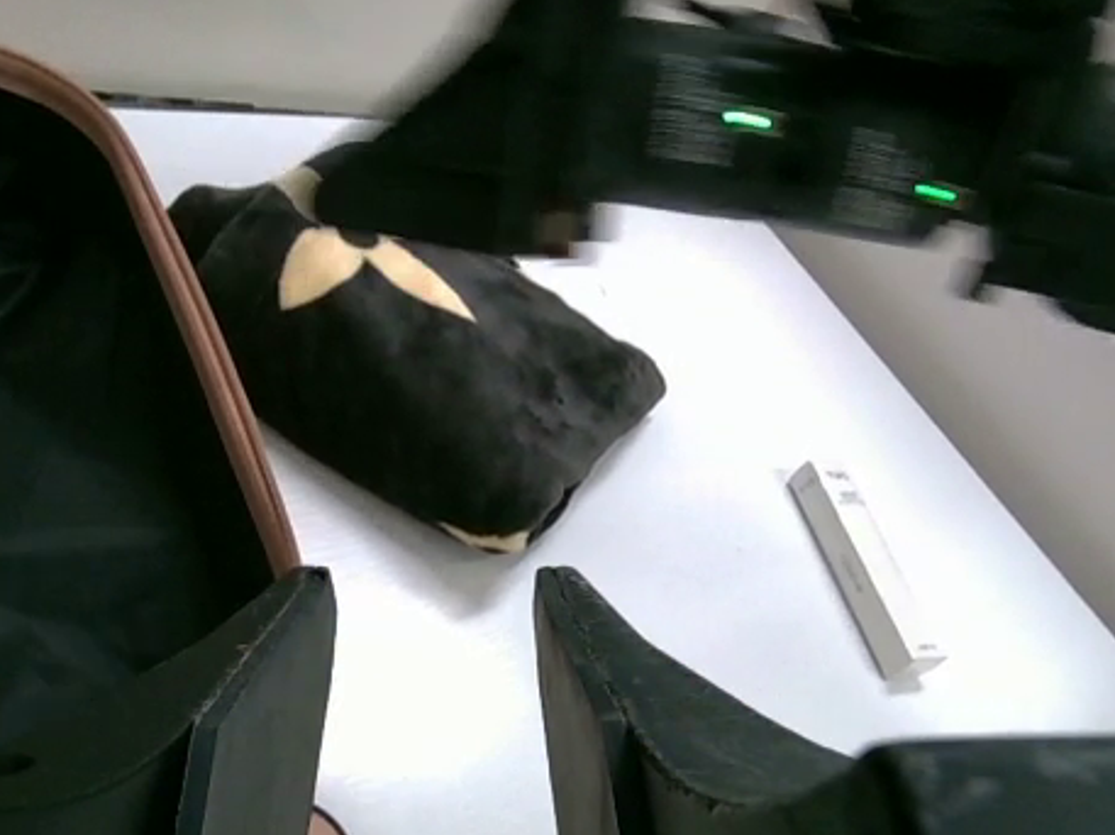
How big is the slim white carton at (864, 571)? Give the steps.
Real size ≈ 16.6 cm
Edges: (808, 461), (919, 679)
Apparent size = √((919 − 808)² + (679 − 461)²) = 245 px
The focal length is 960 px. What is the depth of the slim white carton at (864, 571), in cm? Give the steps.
Distance from the camera = focal length × real size / apparent size = 960 × 16.6 / 245 = 65.0 cm
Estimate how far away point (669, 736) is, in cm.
8.0
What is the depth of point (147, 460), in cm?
47.1
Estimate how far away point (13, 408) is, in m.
0.48
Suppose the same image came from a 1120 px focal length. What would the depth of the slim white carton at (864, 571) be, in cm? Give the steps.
Distance from the camera = focal length × real size / apparent size = 1120 × 16.6 / 245 = 75.9 cm
